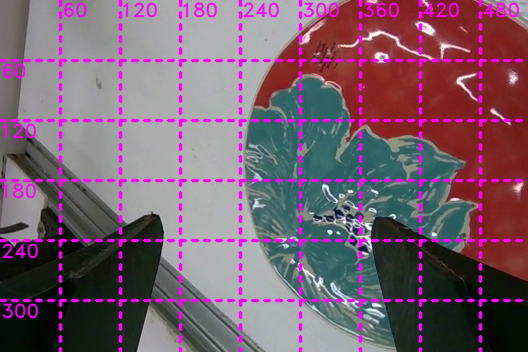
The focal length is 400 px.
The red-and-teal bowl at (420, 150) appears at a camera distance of 23.5 cm.
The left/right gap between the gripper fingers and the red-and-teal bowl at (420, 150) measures 9.1 cm to the right.
